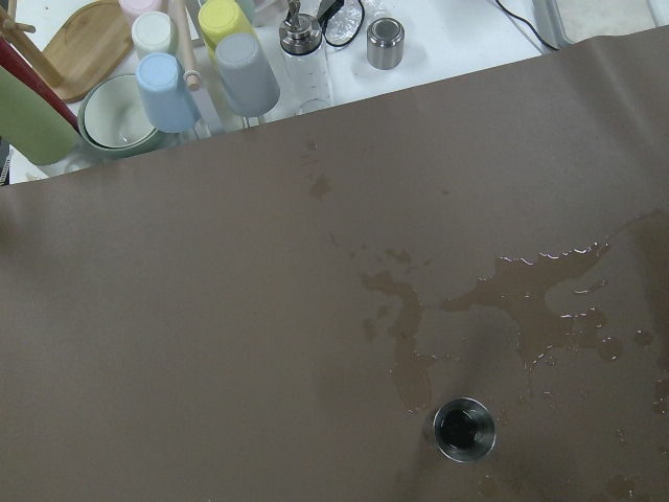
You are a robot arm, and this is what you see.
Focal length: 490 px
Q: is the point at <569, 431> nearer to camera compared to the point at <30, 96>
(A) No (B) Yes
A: (B)
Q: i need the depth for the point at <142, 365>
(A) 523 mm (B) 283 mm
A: (A)
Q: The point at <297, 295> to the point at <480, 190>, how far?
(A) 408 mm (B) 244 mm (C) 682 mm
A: (B)
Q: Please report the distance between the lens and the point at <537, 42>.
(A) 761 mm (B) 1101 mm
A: (A)
